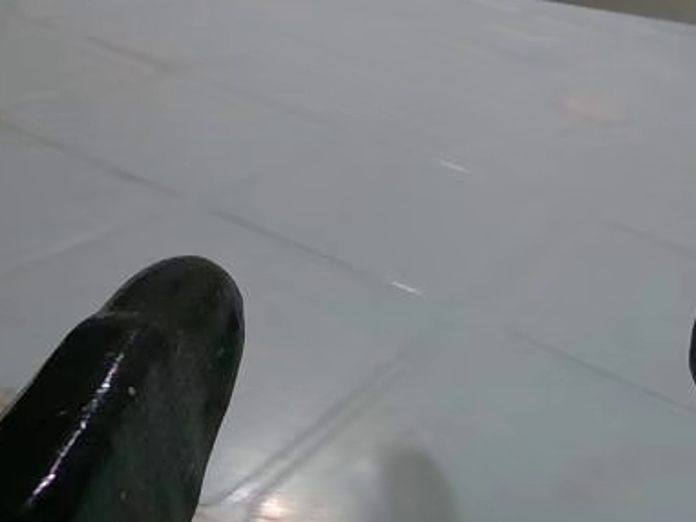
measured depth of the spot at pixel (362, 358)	21.8 cm
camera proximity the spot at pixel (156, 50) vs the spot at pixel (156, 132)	the spot at pixel (156, 132)
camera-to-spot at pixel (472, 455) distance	19.1 cm
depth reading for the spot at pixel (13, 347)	20.3 cm
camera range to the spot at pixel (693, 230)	33.0 cm
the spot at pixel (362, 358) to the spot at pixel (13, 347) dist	9.3 cm
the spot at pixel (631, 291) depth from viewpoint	27.3 cm
